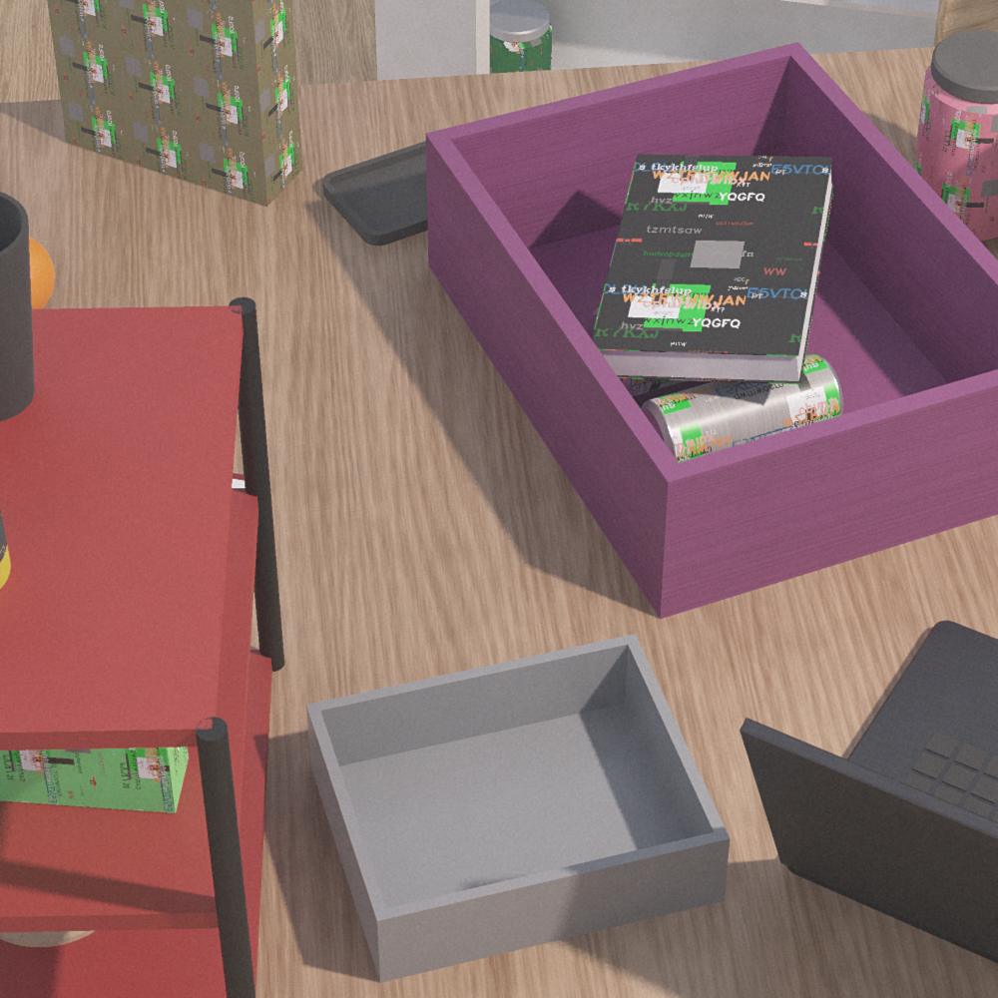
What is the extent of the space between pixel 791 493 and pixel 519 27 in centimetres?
158.2

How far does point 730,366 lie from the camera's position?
175.8cm

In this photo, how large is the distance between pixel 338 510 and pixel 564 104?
0.360m

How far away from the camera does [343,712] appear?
62.36 inches

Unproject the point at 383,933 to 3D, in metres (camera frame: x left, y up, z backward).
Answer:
(0.064, -0.241, -1.472)

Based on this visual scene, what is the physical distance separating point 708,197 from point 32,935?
711mm

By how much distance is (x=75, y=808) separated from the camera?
1397 millimetres

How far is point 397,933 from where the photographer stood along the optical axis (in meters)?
1.475

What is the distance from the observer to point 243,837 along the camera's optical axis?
5.124 ft

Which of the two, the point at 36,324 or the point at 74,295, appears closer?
the point at 36,324

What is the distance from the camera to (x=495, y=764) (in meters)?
1.616

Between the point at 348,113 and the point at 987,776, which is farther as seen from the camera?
the point at 348,113

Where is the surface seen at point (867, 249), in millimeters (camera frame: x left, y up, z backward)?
(-269, 182, -1938)

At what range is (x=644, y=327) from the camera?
1.775 meters

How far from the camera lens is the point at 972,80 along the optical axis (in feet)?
6.266

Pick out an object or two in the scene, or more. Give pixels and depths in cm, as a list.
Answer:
- bin (514, 806): 159.2 cm
- book (716, 268): 180.7 cm

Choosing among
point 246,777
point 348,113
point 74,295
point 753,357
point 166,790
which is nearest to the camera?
point 166,790

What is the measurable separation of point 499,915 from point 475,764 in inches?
5.71
